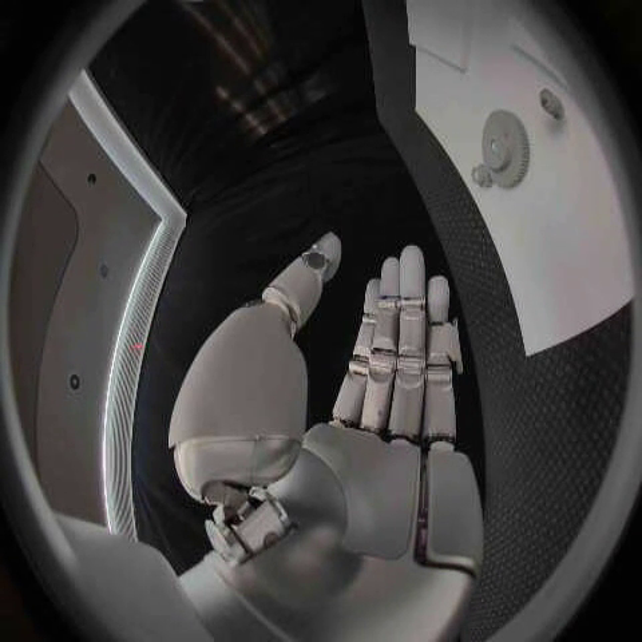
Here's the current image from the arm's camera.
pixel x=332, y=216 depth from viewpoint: 34 inches.
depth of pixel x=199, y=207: 56 inches.
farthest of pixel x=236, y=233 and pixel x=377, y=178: Pixel x=236, y=233.
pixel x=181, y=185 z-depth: 51 inches.
